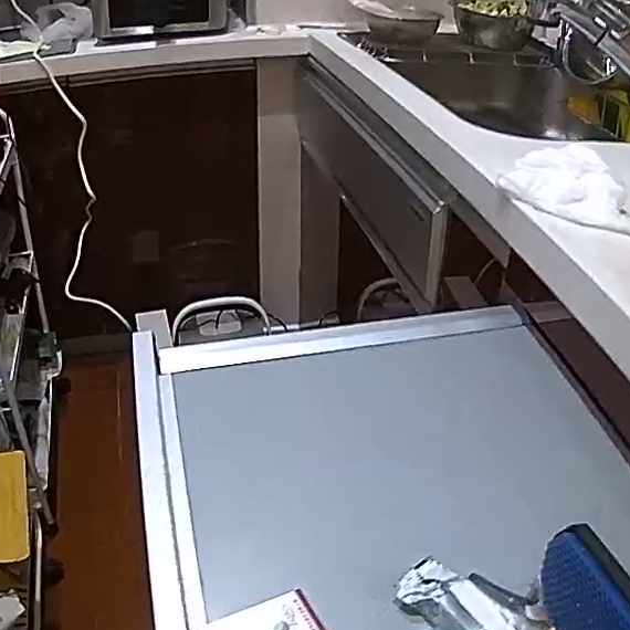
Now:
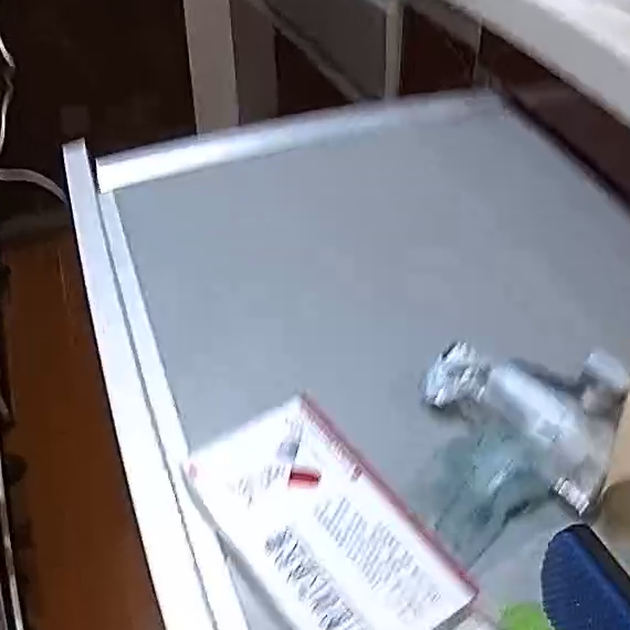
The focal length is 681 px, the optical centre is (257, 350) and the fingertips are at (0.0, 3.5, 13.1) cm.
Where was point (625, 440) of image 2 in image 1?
out of view
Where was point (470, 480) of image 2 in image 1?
out of view
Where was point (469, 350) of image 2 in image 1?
[437, 566]
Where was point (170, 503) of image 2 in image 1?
out of view
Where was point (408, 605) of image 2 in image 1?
out of view
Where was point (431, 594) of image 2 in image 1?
out of view
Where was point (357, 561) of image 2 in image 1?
out of view
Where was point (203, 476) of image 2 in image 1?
out of view
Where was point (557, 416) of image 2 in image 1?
[499, 624]
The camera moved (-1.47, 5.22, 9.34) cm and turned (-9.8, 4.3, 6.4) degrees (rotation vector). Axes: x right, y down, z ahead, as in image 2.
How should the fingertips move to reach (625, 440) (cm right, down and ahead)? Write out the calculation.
In image 1: out of view, so can't triangulate
Depth ≈ 27.1 cm
Right of the camera ≈ 16.5 cm
Down from the camera ≈ 4.0 cm
From the fingertips = (right, down, depth) - fingertips = (16.5, 4.0, 27.1) - (0.0, 3.5, 13.1) = (16.5, 0.5, 14.0) cm
If I closed now, would that point be between the fingertips? no
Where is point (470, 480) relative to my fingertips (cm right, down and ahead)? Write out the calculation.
In image 1: out of view, so can't triangulate
Depth ≈ 27.6 cm
Right of the camera ≈ 9.1 cm
Down from the camera ≈ 5.5 cm
From the fingertips = (right, down, depth) - fingertips = (9.1, 5.5, 27.6) - (0.0, 3.5, 13.1) = (9.1, 2.0, 14.5) cm
If I closed now, would that point be between the fingertips? no
